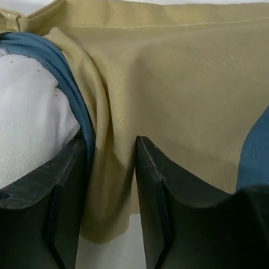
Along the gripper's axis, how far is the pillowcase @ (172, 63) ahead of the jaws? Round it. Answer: approx. 6 centimeters
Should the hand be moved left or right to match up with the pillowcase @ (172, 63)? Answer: right
